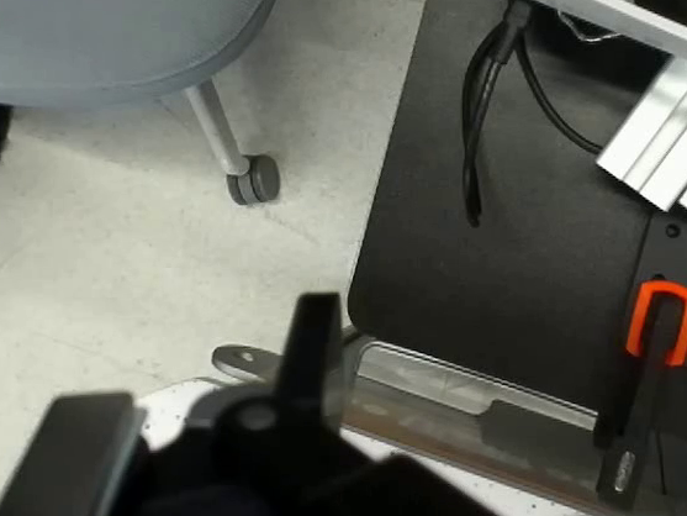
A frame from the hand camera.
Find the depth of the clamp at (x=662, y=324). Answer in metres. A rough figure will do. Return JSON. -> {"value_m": 0.41}
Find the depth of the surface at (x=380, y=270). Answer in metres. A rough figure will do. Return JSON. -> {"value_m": 0.49}
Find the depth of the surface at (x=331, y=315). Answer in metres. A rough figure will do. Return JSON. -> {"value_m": 0.14}
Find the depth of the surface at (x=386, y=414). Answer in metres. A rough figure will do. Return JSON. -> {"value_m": 0.68}
